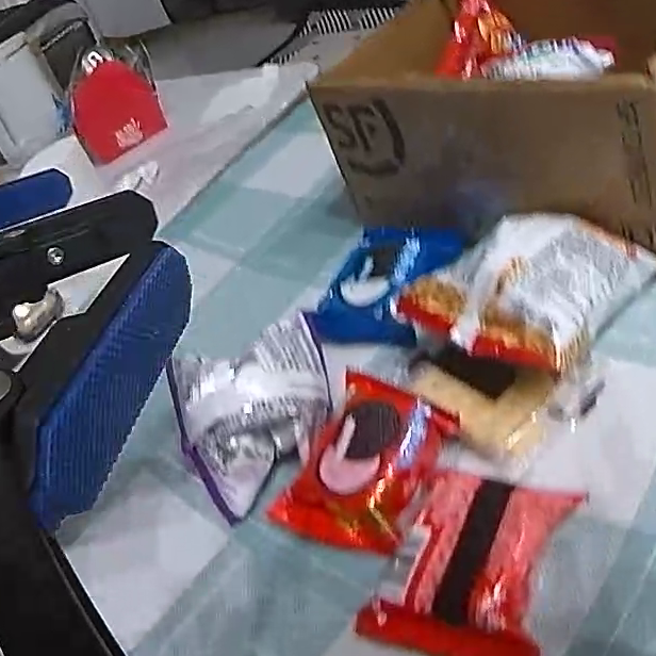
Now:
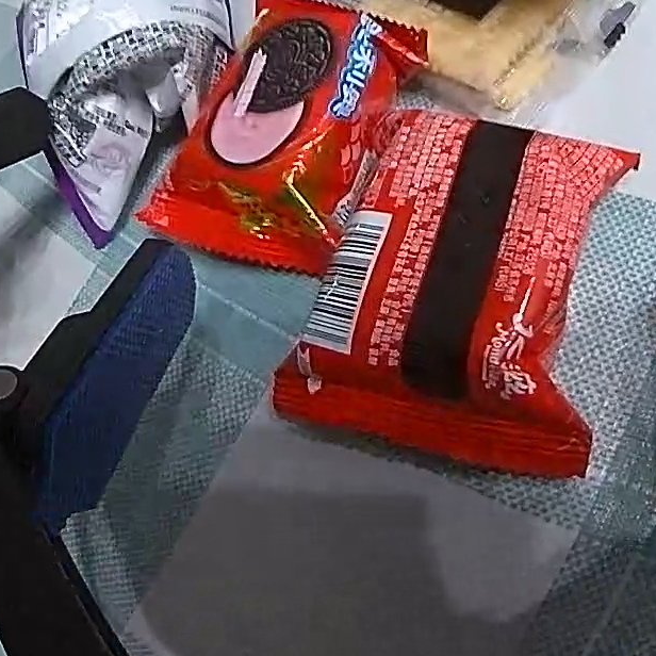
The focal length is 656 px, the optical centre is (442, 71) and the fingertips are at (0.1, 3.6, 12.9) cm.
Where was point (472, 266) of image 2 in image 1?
[474, 561]
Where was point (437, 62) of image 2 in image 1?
[466, 429]
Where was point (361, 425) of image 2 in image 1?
[407, 641]
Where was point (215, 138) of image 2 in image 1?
[322, 472]
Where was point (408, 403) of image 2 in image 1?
[435, 630]
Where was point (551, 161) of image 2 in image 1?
[524, 505]
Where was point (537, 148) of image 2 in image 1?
[516, 497]
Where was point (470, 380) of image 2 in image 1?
[470, 619]
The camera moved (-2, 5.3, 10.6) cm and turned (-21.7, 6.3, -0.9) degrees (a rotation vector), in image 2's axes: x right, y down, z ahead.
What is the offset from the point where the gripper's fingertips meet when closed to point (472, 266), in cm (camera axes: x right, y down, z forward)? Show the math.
Same point in image 1: (474, 561)
Lens distortion: too large to triangulate
Estimated depth ≈ 12.6 cm
Right of the camera ≈ 0.6 cm
Down from the camera ≈ 3.9 cm
From the fingertips = (right, down, depth) - fingertips = (0.6, 3.9, 12.6) - (0.1, 3.6, 12.9) = (0.5, 0.3, -0.3) cm
Would closing now pinch that exact spot? yes
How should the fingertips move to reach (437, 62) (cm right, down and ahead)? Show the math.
Same point in image 1: (466, 429)
Lens distortion: too large to triangulate
Estimated depth ≈ 18.6 cm
Right of the camera = (x - centre x) · depth / focal length = (437 - 442) · 18.6 / 656 = -0.1 cm
Down from the camera = (y - centre y) · depth / focal length = (62 - 71) · 18.6 / 656 = -0.3 cm
From the fingertips = (right, down, depth) - fingertips = (-0.1, -0.3, 18.6) - (0.1, 3.6, 12.9) = (-0.2, -3.9, 5.7) cm
Would closing now pinch that exact spot? no
